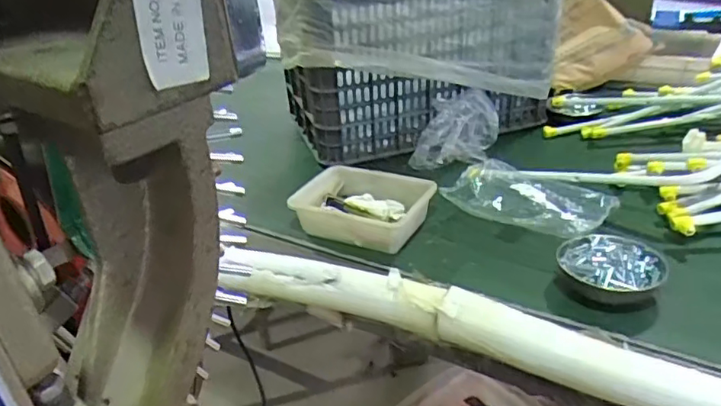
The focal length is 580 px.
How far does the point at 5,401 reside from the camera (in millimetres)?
195

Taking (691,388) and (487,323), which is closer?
(691,388)

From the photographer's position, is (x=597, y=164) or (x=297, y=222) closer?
(x=297, y=222)

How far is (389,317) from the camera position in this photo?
90.1 centimetres

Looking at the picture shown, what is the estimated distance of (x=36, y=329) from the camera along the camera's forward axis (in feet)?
0.663

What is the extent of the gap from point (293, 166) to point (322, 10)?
1.418ft

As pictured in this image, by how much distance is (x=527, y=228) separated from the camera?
3.381 ft

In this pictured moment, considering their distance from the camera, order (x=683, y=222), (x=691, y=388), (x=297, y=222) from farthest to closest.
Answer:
(x=297, y=222), (x=683, y=222), (x=691, y=388)

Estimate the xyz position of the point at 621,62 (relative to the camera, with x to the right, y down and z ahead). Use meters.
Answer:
(0.716, -0.383, 1.579)

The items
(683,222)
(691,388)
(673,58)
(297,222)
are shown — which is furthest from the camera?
(673,58)

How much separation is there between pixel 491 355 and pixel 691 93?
90.0 cm

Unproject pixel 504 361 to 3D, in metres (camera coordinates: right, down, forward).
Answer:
(0.203, 0.223, 0.811)

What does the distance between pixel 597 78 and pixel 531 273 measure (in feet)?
2.962

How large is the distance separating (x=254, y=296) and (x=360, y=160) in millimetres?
487

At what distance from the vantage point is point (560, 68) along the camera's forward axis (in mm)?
1619

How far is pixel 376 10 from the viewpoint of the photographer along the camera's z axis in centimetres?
113.1

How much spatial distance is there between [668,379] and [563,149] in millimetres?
757

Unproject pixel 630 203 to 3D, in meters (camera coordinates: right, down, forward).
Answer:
(0.514, 0.001, 1.096)

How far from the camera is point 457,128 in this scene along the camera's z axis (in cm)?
132.1

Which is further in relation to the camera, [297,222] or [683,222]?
[297,222]

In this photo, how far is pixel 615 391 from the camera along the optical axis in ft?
2.391

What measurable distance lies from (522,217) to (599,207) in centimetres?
13.1

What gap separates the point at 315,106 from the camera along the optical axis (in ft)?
4.330
